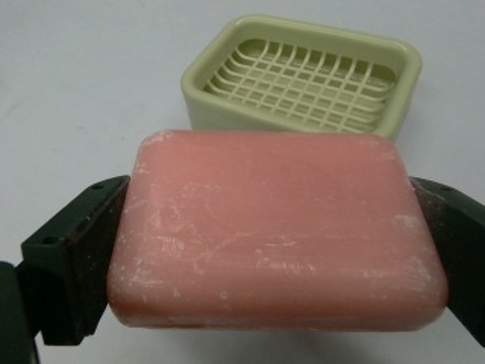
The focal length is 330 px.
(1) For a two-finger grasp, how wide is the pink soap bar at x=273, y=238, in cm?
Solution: 7.3 cm
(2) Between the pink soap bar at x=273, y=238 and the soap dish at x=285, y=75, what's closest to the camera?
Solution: The pink soap bar
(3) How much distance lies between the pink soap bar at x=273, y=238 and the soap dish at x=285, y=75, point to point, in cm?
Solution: 15.5 cm
